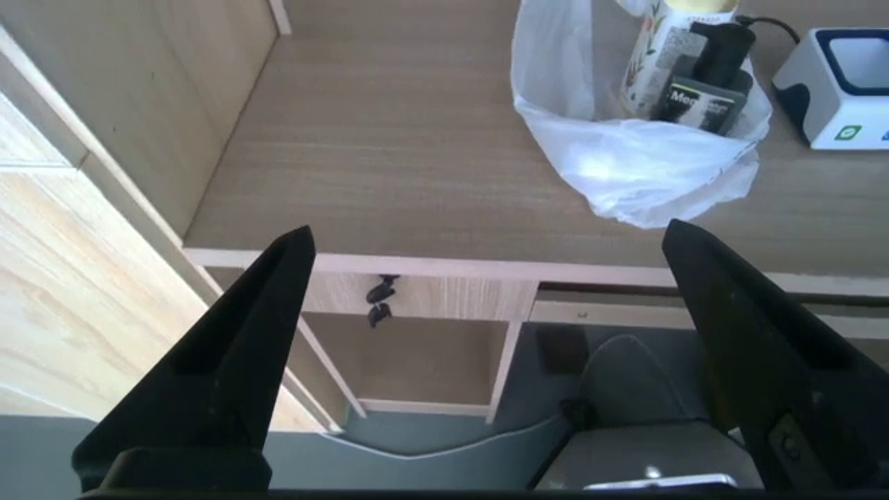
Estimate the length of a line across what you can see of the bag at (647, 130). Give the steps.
Actual size ≈ 26.3 cm
Opposite edges: (512, 45), (746, 193)
Apparent size = √((746 - 512)² + (193 - 45)²) = 277 px
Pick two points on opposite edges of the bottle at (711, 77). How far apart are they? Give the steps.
Actual size ≈ 5.9 cm
Opposite edges: (677, 64), (748, 92)
Apparent size = √((748 - 677)² + (92 - 64)²) = 76 px
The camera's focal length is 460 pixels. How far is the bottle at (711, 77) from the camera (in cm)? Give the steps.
Depth = focal length · actual size / apparent size = 460 · 5.9 / 76 = 35.7 cm
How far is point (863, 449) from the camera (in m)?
0.069
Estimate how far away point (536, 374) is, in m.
1.049
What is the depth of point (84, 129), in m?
0.289
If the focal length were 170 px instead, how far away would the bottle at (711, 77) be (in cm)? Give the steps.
Depth = focal length · actual size / apparent size = 170 · 5.9 / 76 = 13.2 cm
